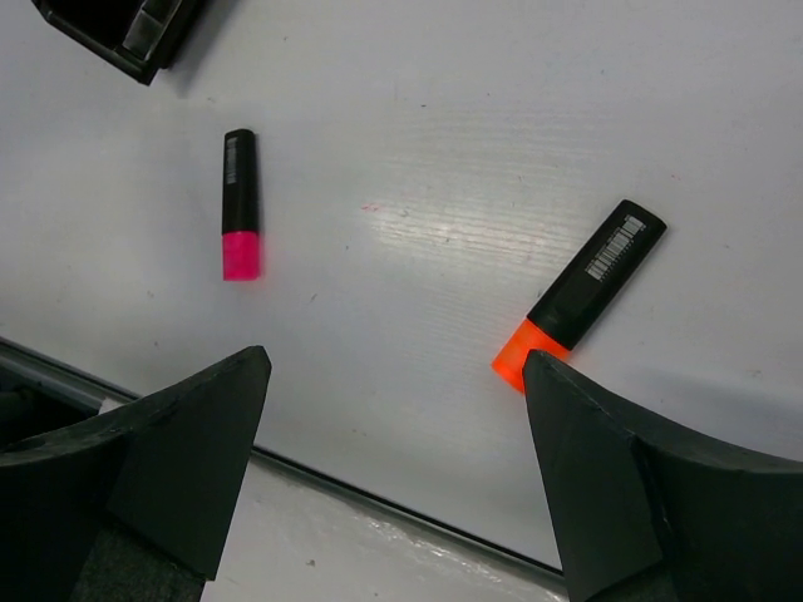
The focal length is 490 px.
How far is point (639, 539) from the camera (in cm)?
7.3
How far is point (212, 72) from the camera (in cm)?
36.5
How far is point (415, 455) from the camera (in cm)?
28.6
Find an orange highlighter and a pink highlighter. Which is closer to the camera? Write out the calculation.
Orange highlighter: pixel (597, 272), depth ≈ 23.0 cm
Pink highlighter: pixel (241, 172), depth ≈ 33.5 cm
Compare the depths: 23.0 < 33.5
Closer to the camera: orange highlighter
